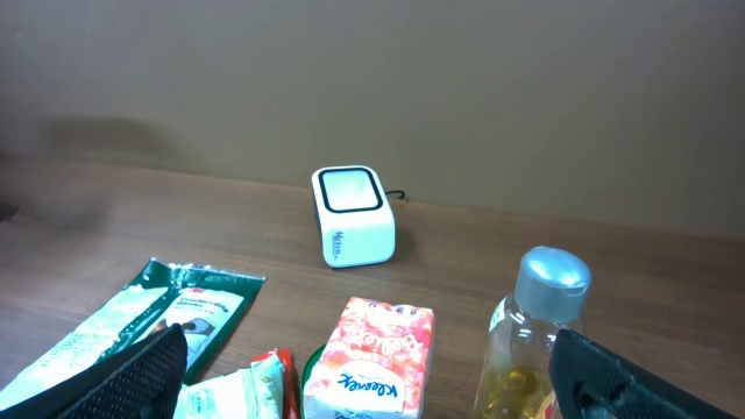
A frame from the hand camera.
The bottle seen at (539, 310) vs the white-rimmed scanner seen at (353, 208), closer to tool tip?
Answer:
The bottle is nearer.
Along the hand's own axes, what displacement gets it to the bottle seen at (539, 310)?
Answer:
Go 8.0 cm right, 4.6 cm down and 7.0 cm forward.
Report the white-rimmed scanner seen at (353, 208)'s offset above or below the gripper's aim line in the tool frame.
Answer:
Go 11.8 cm down.
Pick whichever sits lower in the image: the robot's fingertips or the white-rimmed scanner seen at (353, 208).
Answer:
The robot's fingertips are lower in the image.
